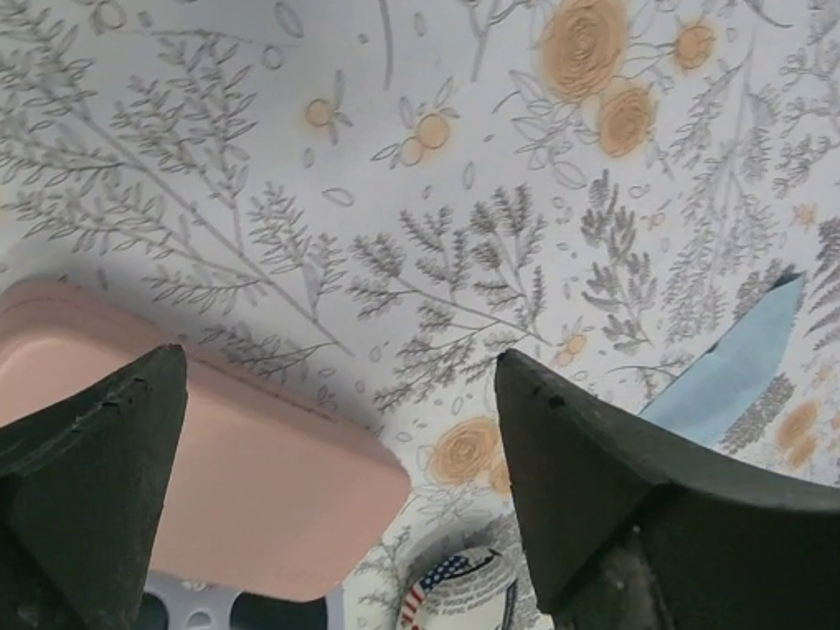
Do you need to move left to be aligned with the pink case at (228, 452)? Yes.
Camera distance of the pink case at (228, 452) in inches? Reply in plain English. The camera is separated from the pink case at (228, 452) by 8.0 inches.
